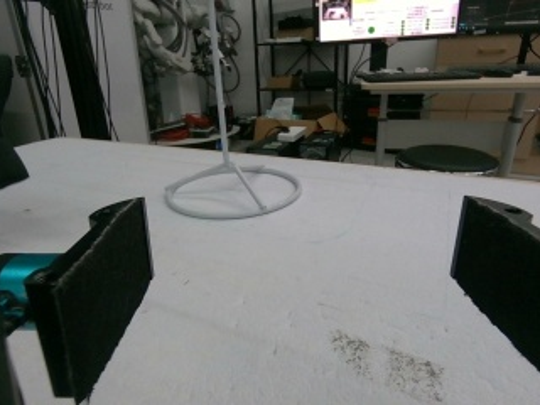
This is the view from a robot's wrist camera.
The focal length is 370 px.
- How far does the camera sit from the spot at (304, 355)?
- Roughly 17.3 centimetres from the viewpoint.
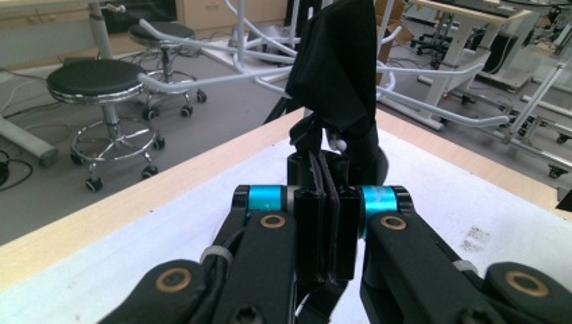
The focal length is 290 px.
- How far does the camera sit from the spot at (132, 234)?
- Roughly 30.5 centimetres from the viewpoint.
